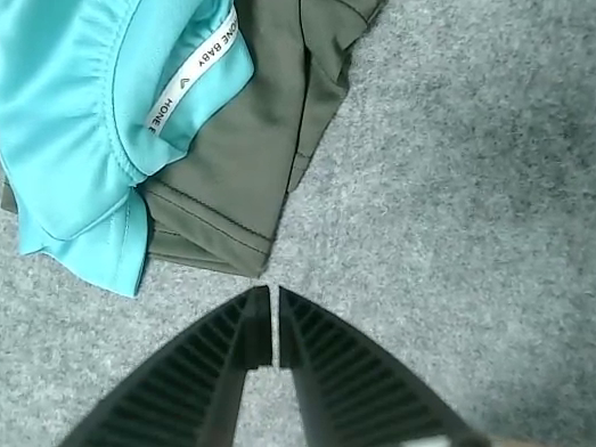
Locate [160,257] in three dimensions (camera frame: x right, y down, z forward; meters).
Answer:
(-0.068, 0.017, 0.255)

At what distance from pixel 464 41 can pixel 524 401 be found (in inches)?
6.20

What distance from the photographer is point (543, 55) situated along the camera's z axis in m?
0.216

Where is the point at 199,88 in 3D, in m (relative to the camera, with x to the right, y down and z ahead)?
(-0.044, -0.060, 0.229)

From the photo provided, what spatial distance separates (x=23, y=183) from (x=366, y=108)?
15.2 centimetres

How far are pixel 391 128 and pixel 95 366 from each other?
0.192m

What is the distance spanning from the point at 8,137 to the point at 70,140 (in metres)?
0.030

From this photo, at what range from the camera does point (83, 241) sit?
0.246 metres

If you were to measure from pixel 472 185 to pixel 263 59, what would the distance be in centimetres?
10.9

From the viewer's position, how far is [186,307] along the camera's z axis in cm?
25.7

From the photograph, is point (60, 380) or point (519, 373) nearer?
point (519, 373)

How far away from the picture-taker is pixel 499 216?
224 mm

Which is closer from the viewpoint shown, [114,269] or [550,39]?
[550,39]

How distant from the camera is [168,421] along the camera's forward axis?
0.281 feet

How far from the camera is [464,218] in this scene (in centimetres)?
22.7

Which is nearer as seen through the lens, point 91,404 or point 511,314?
point 511,314

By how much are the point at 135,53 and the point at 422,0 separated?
124mm

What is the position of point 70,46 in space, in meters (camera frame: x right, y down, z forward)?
(-0.092, -0.071, 0.207)

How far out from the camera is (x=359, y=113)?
23.3cm

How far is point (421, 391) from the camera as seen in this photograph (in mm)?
90

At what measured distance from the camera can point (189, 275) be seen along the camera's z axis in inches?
10.06
